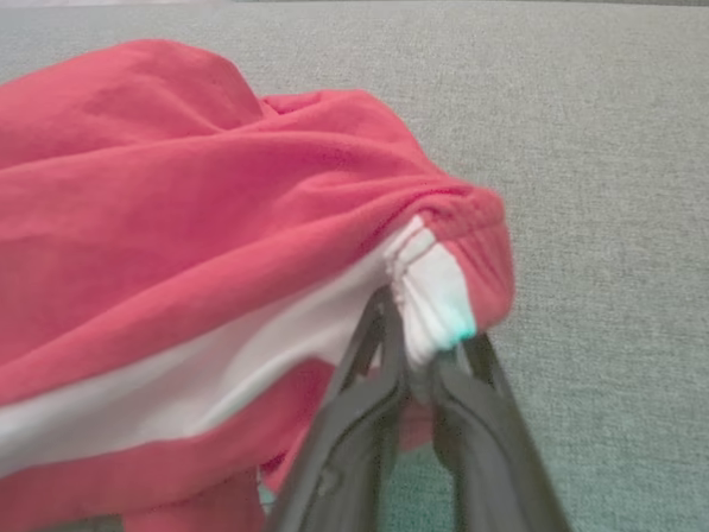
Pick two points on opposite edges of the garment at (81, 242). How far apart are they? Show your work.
Real span ≈ 12.2 cm
Opposite edges: (81, 56), (83, 518)
Span in the image = √((83 - 81)² + (518 - 56)²) = 462 px
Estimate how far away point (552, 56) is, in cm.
31.0
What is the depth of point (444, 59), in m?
0.306
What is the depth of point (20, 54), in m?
0.337
